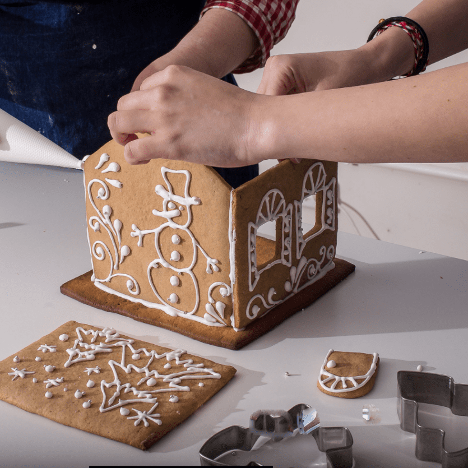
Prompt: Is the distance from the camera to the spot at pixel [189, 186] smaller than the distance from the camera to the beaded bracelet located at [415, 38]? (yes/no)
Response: yes

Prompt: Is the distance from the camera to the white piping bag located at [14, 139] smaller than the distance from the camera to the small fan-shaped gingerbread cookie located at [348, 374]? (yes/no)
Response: no

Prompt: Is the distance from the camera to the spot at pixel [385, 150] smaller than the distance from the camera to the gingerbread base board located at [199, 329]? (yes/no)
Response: yes

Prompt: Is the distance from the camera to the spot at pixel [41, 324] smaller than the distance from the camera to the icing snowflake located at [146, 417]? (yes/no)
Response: no

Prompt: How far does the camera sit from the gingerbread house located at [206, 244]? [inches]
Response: 32.6 in

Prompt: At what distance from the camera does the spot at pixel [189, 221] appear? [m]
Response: 0.832 m

